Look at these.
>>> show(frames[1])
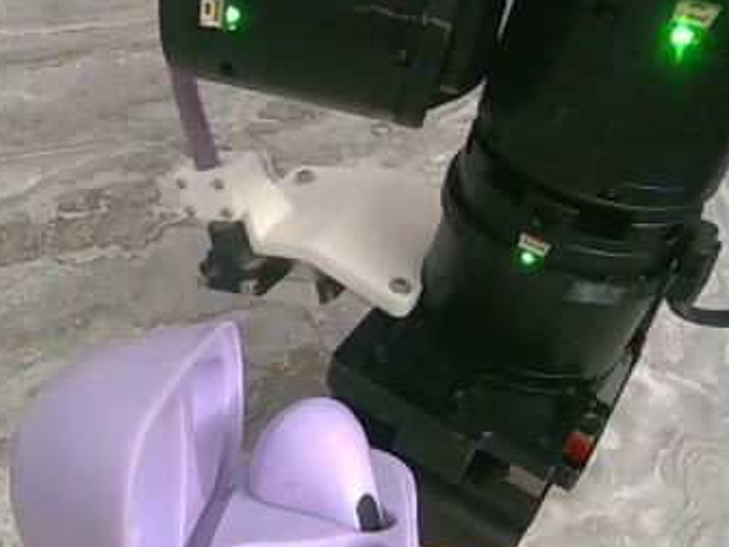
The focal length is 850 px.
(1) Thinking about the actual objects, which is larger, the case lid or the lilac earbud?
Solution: the case lid
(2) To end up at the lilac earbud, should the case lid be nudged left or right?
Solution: right
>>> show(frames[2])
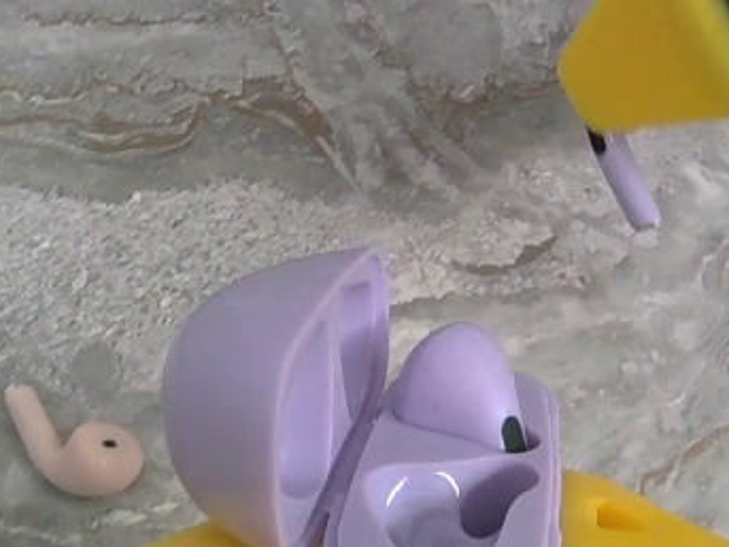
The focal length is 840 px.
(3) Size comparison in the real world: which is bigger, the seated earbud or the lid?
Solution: the lid
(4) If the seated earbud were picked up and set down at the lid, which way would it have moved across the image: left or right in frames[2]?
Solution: left
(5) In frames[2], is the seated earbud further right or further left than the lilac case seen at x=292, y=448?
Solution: right
